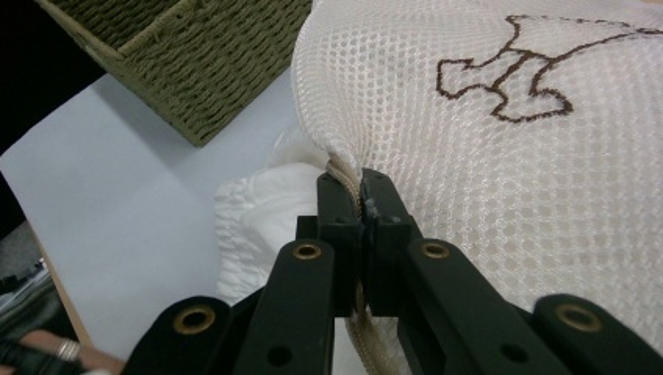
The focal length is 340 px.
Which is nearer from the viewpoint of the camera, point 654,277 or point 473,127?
point 654,277

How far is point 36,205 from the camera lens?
1.223 feet

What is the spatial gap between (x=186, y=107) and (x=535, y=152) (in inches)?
10.95

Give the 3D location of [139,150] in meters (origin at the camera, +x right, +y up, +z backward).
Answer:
(-0.209, 0.040, -0.370)

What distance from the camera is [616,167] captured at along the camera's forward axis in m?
0.13

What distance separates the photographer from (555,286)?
112 mm

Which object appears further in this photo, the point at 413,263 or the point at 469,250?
the point at 469,250

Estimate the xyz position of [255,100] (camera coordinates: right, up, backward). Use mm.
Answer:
(-79, 91, -359)

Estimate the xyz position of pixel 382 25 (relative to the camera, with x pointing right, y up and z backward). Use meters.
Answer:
(0.028, 0.087, -0.183)

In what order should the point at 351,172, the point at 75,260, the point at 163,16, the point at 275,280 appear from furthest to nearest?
the point at 75,260 > the point at 163,16 > the point at 351,172 > the point at 275,280

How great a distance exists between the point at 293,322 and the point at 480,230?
0.315 ft

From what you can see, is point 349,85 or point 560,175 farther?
point 349,85

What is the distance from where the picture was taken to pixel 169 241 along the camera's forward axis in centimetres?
29.9

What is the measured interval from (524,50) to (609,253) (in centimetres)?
10.9

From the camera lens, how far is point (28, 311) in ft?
1.25

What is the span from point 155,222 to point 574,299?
327mm

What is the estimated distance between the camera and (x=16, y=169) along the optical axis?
1.354 ft

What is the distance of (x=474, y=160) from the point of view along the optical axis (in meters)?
0.15

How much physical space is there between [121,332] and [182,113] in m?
0.19

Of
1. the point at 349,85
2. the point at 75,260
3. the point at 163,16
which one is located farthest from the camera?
the point at 75,260

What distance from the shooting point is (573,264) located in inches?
4.52

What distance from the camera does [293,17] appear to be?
0.34 metres

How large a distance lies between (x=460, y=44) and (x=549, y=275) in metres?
0.12
